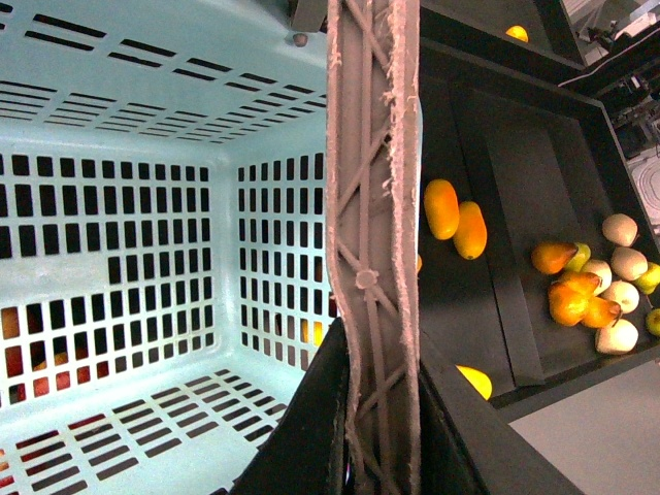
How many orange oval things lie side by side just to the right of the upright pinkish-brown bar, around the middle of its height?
There are two of them.

Tell me how far into the scene point column 182, row 305 sits, measured from the camera.
I'd say 13.8 in.

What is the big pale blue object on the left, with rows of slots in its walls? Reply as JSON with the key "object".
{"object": "plastic crate"}

From where this photo was taken, how far away is point column 246, row 277?
Around 14.5 in.

What's the depth of the spot located at column 373, row 206 in this frame?
About 3.0 in from the camera.

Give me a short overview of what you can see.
A pale blue slotted plastic crate fills the left side, and a long pinkish-brown bar with a criss-cross pattern runs down the middle of the view. To the right are dark surfaces with yellow and orange fruit-like items and some pale, rounded ones clustered near the edge. More red and orange items show through the slots of the crate.

